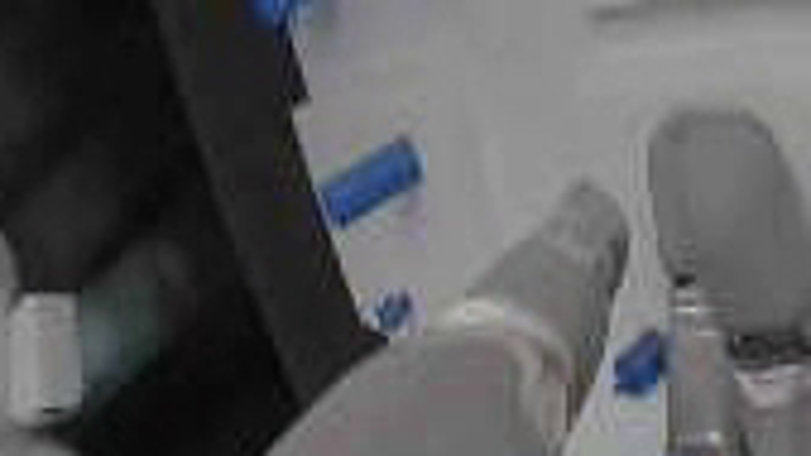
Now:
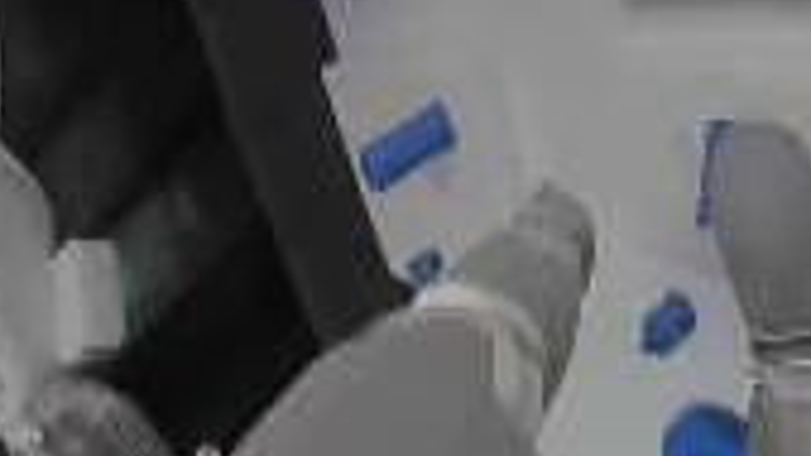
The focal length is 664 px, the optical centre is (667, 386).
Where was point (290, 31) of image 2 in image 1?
[258, 71]
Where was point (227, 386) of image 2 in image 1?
[203, 441]
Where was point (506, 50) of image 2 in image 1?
[472, 78]
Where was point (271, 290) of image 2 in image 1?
[247, 344]
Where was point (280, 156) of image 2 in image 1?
[255, 204]
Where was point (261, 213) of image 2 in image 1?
[238, 265]
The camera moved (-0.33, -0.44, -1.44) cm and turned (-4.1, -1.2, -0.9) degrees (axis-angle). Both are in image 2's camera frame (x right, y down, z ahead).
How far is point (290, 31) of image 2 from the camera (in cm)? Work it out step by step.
In image 1: (258, 71)
Lens distortion: too large to triangulate
Depth by eye ≈ 35.2 cm
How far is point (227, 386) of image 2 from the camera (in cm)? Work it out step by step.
In image 1: (203, 441)
Lens distortion: too large to triangulate
Depth by eye ≈ 66.7 cm
